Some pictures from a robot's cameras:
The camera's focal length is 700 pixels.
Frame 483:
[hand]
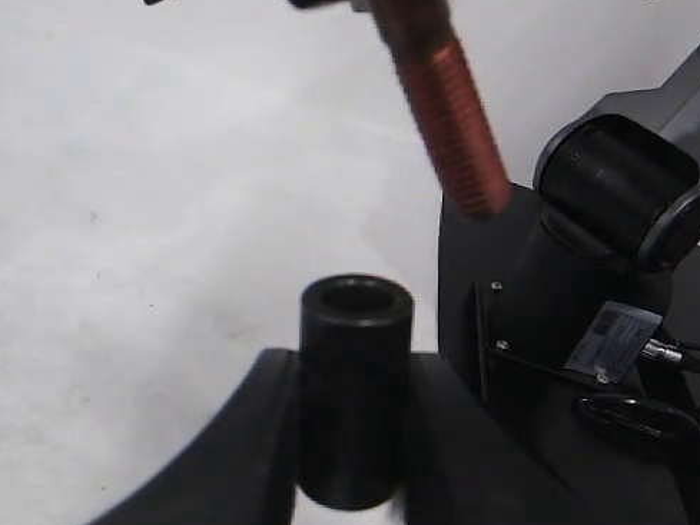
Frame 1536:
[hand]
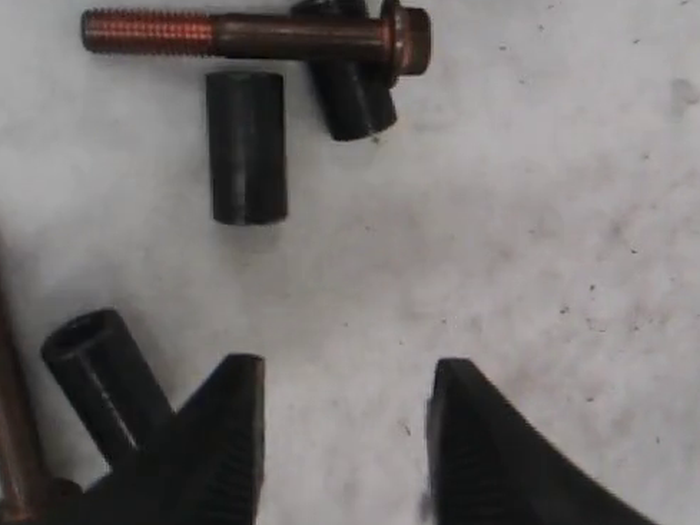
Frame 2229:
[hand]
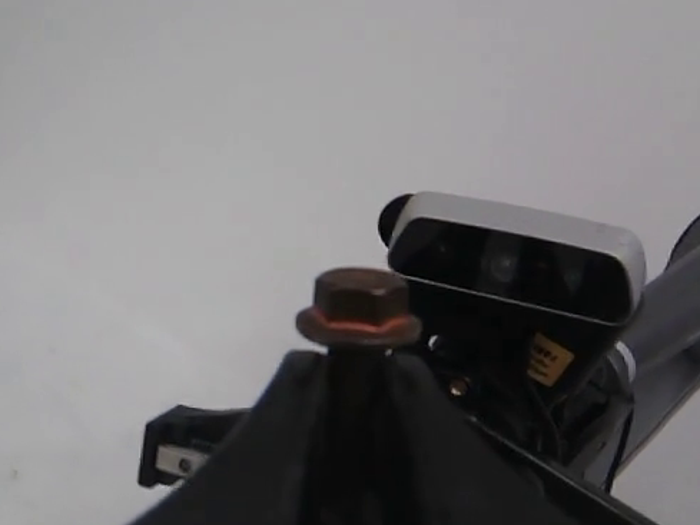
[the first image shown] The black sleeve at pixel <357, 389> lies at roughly 10.7 centimetres from the camera.
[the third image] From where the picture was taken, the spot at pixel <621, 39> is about 60.1 centimetres away.
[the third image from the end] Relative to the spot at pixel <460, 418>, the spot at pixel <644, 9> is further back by 52.7 centimetres.
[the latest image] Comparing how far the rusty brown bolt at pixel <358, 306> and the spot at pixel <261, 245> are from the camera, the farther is the spot at pixel <261, 245>.
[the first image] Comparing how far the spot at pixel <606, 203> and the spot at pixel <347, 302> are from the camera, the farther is the spot at pixel <606, 203>.
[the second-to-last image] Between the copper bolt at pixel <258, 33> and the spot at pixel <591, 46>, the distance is 11.7 centimetres.
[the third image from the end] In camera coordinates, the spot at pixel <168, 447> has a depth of 35.0 centimetres.
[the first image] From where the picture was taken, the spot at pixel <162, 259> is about 46.1 centimetres away.
